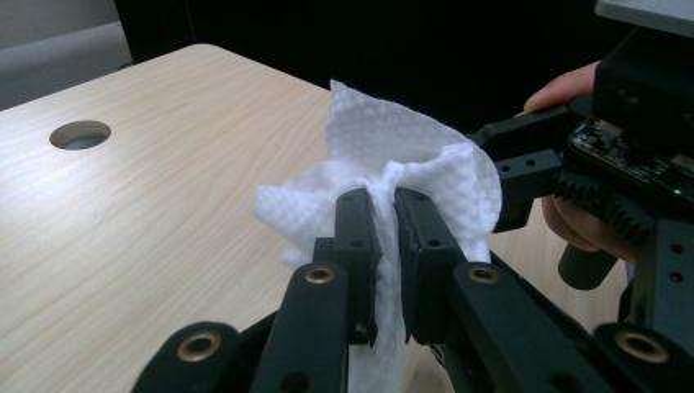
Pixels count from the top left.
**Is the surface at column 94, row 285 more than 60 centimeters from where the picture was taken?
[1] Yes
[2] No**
2

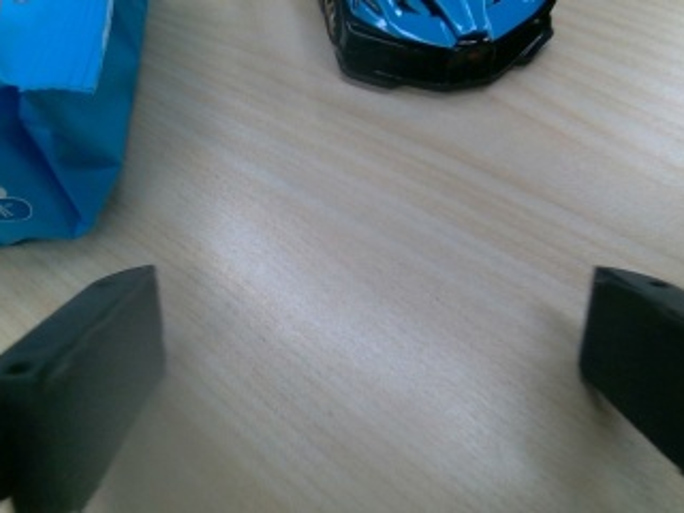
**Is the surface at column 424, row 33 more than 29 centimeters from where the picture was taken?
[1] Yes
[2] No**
2

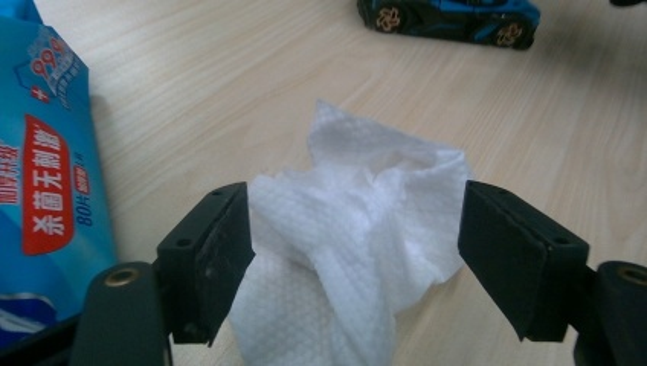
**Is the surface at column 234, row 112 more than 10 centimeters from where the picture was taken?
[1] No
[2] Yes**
2

